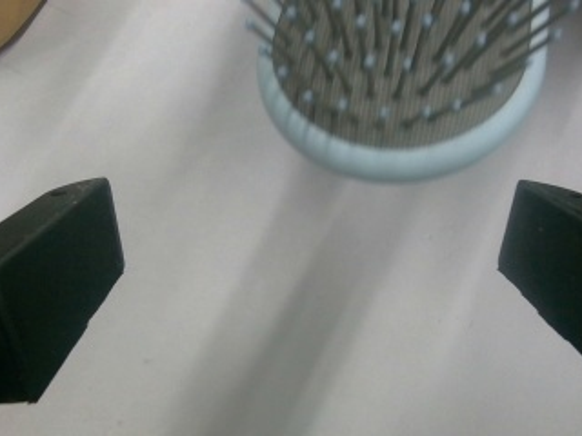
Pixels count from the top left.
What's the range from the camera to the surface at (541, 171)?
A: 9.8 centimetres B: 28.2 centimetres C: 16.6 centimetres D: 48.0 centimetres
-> C
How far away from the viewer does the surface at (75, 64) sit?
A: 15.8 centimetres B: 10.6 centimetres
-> A
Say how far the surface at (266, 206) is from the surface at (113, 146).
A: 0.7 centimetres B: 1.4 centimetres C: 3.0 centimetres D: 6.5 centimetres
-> D
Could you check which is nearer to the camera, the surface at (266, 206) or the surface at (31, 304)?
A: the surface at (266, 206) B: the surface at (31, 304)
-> B
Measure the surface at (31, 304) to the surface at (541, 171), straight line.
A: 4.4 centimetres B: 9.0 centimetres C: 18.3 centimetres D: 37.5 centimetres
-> C
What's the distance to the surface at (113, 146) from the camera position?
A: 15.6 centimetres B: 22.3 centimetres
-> A
